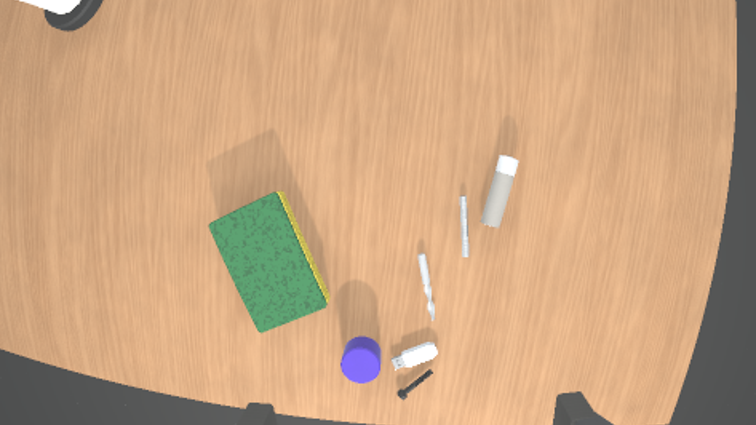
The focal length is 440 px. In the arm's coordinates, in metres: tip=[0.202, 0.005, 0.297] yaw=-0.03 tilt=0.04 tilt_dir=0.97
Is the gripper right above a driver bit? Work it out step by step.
Driver bit: pixel (464, 226)
Spot straight below the gripper: (403, 252)
Gap right in the image ≈ 0.057 m
Gap up in the image ≈ 0.025 m
Image right, in the arm's axes = (cos(yaw), sin(yaw)) = (cos(-0.03), sin(-0.03)) = (1.000, -0.030)
Image up, in the arm's axes = (-sin(yaw), cos(yaw)) = (0.030, 1.000)
Move = gap right × image right + gap up × image up = 0.057 × (1.000, -0.030) + 0.025 × (0.030, 1.000) = (0.058, 0.023) m
Target = tip + move = (0.202, 0.005) + (0.058, 0.023) = (0.260, 0.028) m
Length of the move = √(0.058² + 0.023²) = 0.062 m
Lined up (within 0.02 m)? 0.062 ≥ 0.02, so no
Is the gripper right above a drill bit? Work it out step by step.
Drill bit: pixel (427, 283)
Spot straight below the gripper: (403, 252)
Gap right in the image ≈ 0.022 m
Gap up in the image ≈ -0.028 m
Image right, in the arm's axes = (cos(yaw), sin(yaw)) = (cos(-0.03), sin(-0.03)) = (1.000, -0.030)
Image up, in the arm's axes = (-sin(yaw), cos(yaw)) = (0.030, 1.000)
Move = gap right × image right + gap up × image up = 0.022 × (1.000, -0.030) + (-0.028) × (0.030, 1.000) = (0.021, -0.029) m
Target = tip + move = (0.202, 0.005) + (0.021, -0.029) = (0.223, -0.024) m
Length of the move = √(0.021² + (-0.029)²) = 0.036 m
Lined up (within 0.02 m)? 0.036 ≥ 0.02, so no
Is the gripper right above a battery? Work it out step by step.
Battery: pixel (499, 190)
Spot straight below the gripper: (403, 252)
Gap right in the image ≈ 0.087 m
Gap up in the image ≈ 0.058 m
Image right, in the arm's axes = (cos(yaw), sin(yaw)) = (cos(-0.03), sin(-0.03)) = (1.000, -0.030)
Image up, in the arm's axes = (-sin(yaw), cos(yaw)) = (0.030, 1.000)
Move = gap right × image right + gap up × image up = 0.087 × (1.000, -0.030) + 0.058 × (0.030, 1.000) = (0.089, 0.055) m
Target = tip + move = (0.202, 0.005) + (0.089, 0.055) = (0.291, 0.060) m
Length of the move = √(0.089² + 0.055²) = 0.105 m
Lined up (within 0.02 m)? 0.105 ≥ 0.02, so no
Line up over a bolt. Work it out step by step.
Bolt: pixel (413, 385)
Spot straight below the gripper: (403, 252)
Gap right in the image ≈ 0.005 m
Gap up in the image ≈ -0.137 m
Image right, in the arm's axes = (cos(yaw), sin(yaw)) = (cos(-0.03), sin(-0.03)) = (1.000, -0.030)
Image up, in the arm's axes = (-sin(yaw), cos(yaw)) = (0.030, 1.000)
Move = gap right × image right + gap up × image up = 0.005 × (1.000, -0.030) + (-0.137) × (0.030, 1.000) = (0.001, -0.137) m
Target = tip + move = (0.202, 0.005) + (0.001, -0.137) = (0.203, -0.132) m
Length of the move = √(0.001² + (-0.137)²) = 0.137 m
Lined up before moving (within 0.02 m)? 0.137 ≥ 0.02, so no
